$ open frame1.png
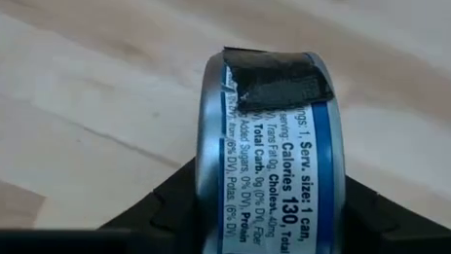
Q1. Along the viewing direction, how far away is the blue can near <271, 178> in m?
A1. 0.07 metres

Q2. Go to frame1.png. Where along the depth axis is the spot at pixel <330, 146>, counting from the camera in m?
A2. 0.07 metres

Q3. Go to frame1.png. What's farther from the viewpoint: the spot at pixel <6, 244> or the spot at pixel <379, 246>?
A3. The spot at pixel <379, 246>

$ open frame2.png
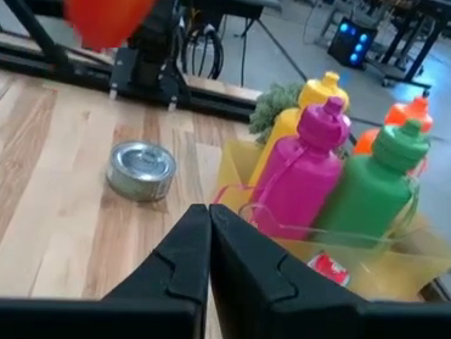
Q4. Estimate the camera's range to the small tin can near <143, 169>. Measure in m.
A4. 0.48 metres

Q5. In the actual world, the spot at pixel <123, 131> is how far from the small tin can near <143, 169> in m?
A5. 0.14 metres

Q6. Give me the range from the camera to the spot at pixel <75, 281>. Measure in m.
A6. 0.36 metres

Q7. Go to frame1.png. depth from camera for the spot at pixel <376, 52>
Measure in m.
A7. 0.21 metres

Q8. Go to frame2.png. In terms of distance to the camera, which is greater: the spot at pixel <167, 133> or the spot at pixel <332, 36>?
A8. The spot at pixel <332, 36>

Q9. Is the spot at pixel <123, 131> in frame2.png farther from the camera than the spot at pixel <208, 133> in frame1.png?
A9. Yep

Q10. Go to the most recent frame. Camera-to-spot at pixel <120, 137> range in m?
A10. 0.58 metres

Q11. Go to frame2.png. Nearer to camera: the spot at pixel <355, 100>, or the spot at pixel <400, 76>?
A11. The spot at pixel <355, 100>

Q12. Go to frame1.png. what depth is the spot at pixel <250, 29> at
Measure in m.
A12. 0.20 metres

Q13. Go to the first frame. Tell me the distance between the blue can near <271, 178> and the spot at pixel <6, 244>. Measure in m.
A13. 0.05 metres

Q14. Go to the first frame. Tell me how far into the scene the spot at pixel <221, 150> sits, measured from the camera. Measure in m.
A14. 0.07 metres

